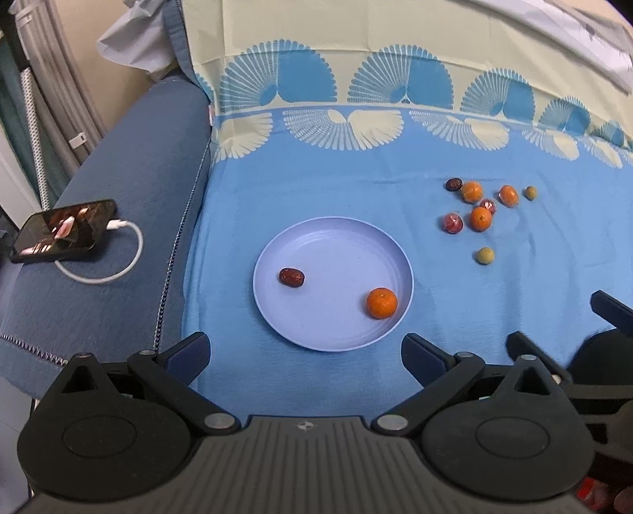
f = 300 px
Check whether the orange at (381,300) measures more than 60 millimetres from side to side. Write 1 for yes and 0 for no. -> 0
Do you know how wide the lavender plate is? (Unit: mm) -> 197
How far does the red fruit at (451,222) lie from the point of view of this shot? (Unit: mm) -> 401
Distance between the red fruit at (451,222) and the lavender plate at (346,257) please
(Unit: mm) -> 172
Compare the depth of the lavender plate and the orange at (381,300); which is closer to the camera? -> orange
